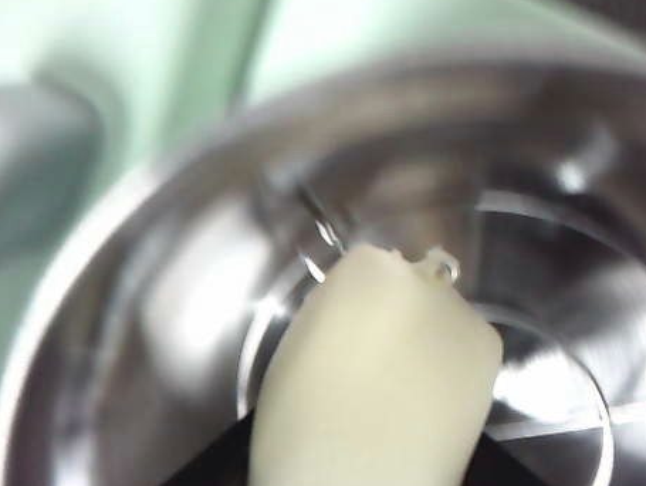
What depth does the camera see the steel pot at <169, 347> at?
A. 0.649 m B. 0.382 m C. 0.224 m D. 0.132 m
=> D
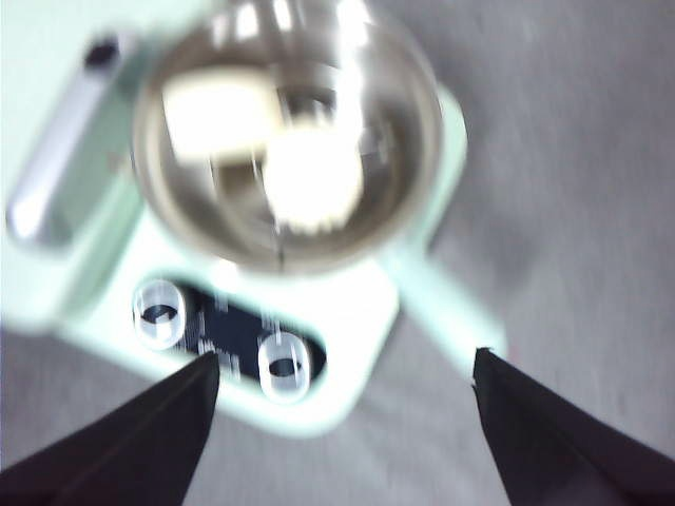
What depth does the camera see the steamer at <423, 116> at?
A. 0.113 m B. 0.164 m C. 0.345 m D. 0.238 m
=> D
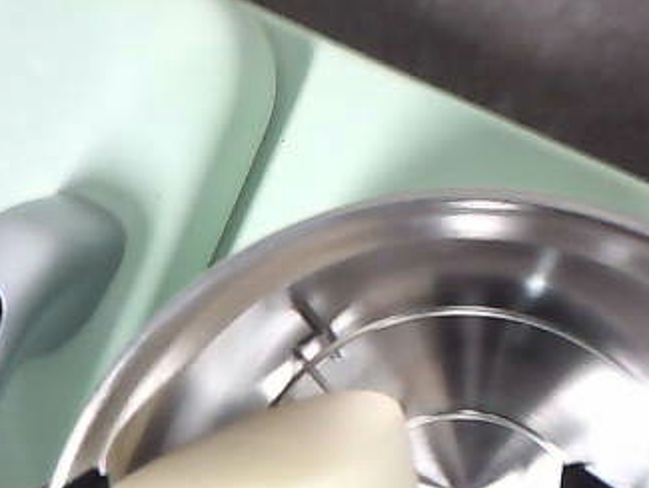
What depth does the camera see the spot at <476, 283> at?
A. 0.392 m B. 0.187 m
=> B
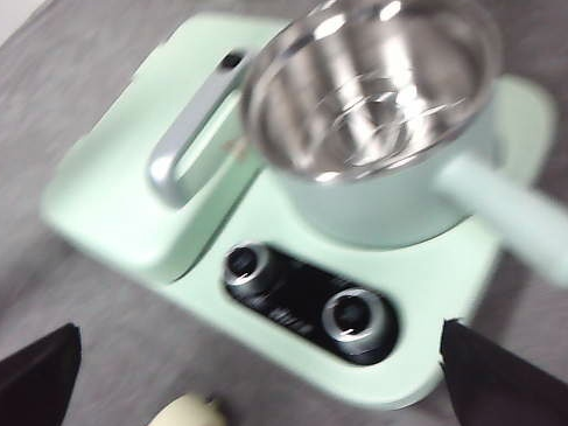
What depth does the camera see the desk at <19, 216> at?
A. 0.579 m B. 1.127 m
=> A
